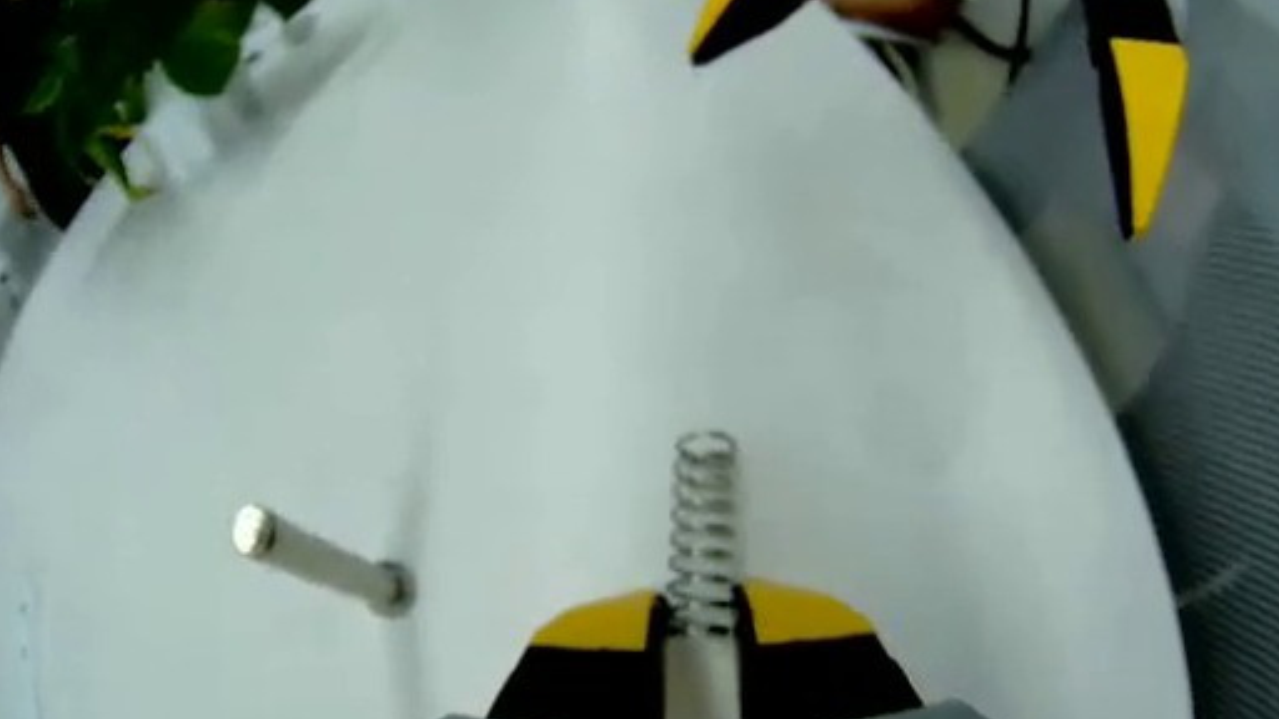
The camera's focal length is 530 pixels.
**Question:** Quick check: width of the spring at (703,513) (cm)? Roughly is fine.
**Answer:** Around 2 centimeters across.

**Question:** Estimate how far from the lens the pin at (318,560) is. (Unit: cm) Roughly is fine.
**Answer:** That's 9 centimeters.

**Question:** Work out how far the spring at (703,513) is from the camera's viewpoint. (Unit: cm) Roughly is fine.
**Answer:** Maybe 13 centimeters.

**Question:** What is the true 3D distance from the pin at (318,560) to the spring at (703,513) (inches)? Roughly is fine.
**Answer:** Roughly 4 inches.

